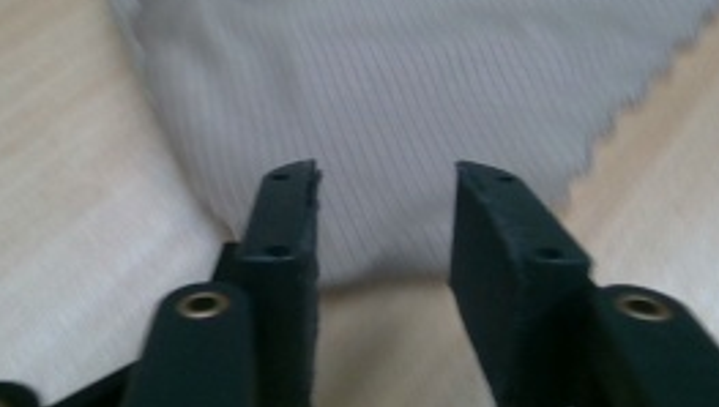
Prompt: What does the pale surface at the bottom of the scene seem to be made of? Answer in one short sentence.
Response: It seems to be made of light-coloured wood or a wood-look material.

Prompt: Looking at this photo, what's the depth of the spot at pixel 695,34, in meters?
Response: 0.172 meters.

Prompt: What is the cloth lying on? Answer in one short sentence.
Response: The cloth is lying on a pale, wood-like surface.

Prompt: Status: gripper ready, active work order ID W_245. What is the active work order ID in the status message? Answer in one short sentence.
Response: The active work order ID is W_245.

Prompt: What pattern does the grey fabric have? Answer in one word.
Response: Striped

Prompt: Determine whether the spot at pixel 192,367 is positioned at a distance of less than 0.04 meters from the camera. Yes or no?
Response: No.

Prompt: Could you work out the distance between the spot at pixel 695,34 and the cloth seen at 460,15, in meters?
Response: 0.067 meters.

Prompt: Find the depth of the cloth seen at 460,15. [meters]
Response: 0.170 meters.

